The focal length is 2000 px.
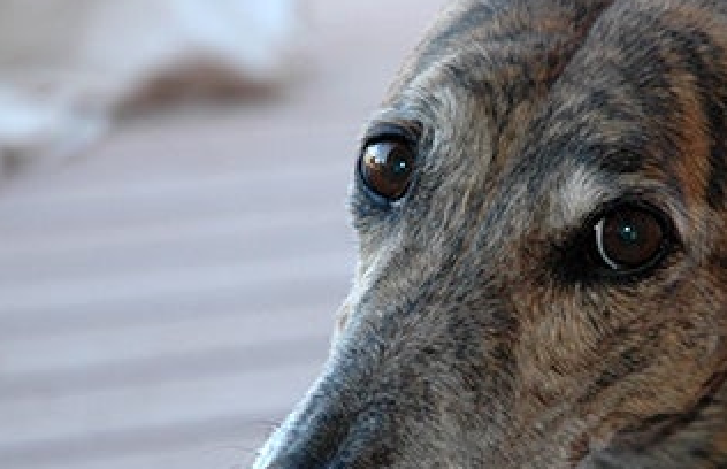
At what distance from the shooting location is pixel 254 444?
3.32m

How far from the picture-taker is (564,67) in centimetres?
175

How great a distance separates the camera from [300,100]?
17.3 feet

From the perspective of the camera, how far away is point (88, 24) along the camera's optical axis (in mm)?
5222

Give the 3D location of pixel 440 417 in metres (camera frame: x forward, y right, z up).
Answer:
(1.67, 0.06, -0.15)

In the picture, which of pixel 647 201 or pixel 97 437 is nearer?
pixel 647 201

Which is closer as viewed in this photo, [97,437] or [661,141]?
[661,141]

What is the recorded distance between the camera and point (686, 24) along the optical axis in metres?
1.78

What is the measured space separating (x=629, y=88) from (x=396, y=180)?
9.0 inches

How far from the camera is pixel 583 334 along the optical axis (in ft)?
5.59

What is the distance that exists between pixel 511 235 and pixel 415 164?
13 cm

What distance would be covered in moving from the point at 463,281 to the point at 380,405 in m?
0.14

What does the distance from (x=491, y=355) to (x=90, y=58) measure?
3.61 metres

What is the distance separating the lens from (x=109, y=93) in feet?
16.8

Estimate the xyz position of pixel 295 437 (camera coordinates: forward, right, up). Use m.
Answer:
(1.62, -0.05, -0.16)

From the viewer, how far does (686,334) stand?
5.63ft

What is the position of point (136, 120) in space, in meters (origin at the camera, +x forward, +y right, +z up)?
(5.17, -0.58, 0.29)

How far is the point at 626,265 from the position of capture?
1.70m

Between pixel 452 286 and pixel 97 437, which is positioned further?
pixel 97 437

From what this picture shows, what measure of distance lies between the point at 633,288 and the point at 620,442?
181 mm

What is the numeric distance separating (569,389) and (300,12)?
3967mm
